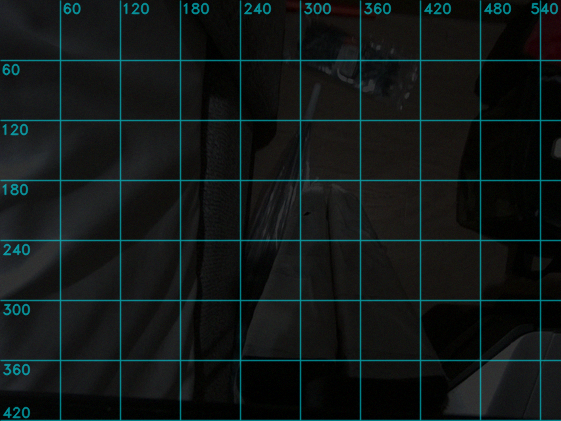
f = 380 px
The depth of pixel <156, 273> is 23 centimetres.
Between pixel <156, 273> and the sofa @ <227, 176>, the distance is 18 centimetres.
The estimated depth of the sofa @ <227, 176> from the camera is 39 centimetres.
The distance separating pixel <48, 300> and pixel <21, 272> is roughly 2 centimetres.
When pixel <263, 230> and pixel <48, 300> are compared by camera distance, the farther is pixel <263, 230>.
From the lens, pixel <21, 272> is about 13 centimetres away.
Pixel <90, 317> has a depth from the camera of 17 centimetres.
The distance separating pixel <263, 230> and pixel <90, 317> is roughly 46 centimetres.
